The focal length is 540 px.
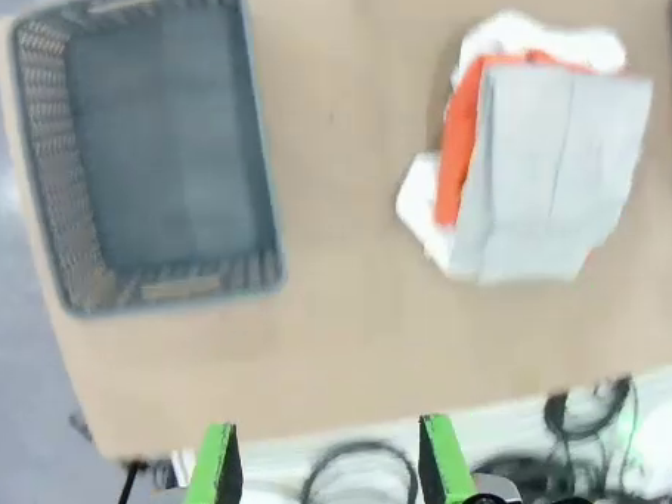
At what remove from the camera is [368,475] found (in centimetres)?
86.7

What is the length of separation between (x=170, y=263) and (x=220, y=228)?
0.072 m

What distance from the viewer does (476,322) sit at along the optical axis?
64.8cm

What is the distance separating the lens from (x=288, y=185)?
0.578 m

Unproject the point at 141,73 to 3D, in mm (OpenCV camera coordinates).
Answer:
(-207, -193, 525)

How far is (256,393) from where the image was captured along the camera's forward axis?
0.645 meters

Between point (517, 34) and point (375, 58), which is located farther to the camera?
point (375, 58)

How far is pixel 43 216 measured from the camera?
441 millimetres

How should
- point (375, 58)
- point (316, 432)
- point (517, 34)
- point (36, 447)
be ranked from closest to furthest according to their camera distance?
1. point (517, 34)
2. point (375, 58)
3. point (316, 432)
4. point (36, 447)

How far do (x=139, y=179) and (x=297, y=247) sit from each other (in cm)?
19.2

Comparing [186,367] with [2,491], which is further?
[2,491]

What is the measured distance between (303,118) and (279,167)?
0.059 metres

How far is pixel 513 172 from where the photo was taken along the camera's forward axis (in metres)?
0.486

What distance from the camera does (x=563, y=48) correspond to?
1.684 ft

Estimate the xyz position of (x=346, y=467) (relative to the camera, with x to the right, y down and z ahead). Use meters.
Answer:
(0.019, 0.366, 0.858)

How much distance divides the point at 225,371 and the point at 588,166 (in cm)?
47.1

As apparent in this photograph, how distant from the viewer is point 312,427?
2.189 feet

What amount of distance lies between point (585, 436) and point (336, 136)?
73.3 centimetres

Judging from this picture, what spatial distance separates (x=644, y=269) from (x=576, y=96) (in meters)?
0.328

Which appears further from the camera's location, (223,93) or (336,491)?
(336,491)

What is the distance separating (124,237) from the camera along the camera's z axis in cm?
57.0

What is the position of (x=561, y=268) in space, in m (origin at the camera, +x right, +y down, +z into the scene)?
(0.262, 0.017, 0.583)

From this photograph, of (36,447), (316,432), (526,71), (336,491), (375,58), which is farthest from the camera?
(36,447)
